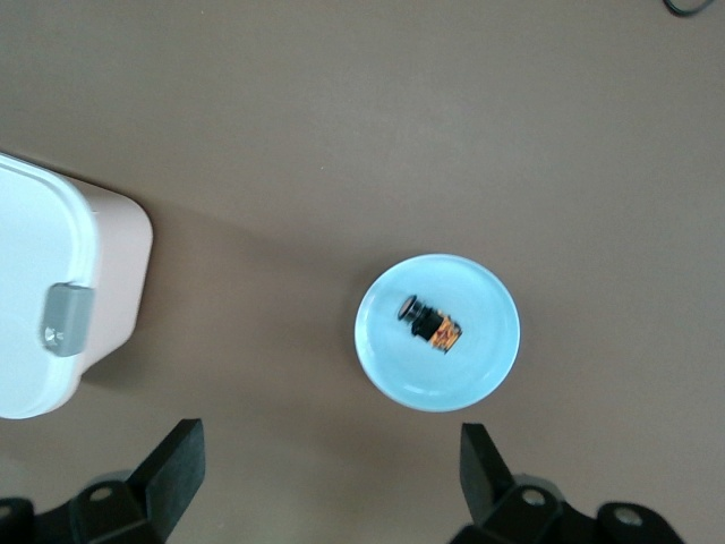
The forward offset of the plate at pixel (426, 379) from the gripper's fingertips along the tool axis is 341 mm.
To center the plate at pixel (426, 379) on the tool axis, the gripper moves 86 mm to the right and 104 mm down.
